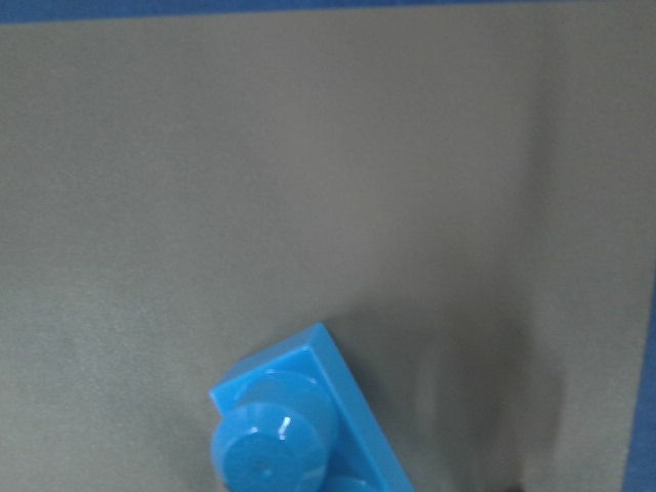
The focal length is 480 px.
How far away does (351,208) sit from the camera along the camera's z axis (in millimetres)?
140

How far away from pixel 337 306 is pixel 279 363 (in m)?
0.025

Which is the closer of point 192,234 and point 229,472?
point 229,472

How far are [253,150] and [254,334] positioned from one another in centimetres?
5.8

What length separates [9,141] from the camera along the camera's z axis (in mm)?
152

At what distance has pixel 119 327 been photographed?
15.8 centimetres

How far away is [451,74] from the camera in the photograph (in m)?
0.131

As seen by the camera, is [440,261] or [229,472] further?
[440,261]

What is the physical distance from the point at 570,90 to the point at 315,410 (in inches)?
4.28

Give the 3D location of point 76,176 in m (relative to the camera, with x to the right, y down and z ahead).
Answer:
(-0.080, -0.023, 0.151)

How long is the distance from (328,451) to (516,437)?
2.47 inches

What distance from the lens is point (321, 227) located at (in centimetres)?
14.3

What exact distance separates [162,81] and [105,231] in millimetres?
51

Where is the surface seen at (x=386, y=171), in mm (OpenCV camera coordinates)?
(17, -22, 137)

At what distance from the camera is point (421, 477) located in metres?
0.153

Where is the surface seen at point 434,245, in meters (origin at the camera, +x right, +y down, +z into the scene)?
(0.031, -0.001, 0.139)

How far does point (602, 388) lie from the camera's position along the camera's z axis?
0.140m

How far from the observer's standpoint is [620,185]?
0.129 meters

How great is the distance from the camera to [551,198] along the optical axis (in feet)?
0.435

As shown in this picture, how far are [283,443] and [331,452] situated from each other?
0.026m
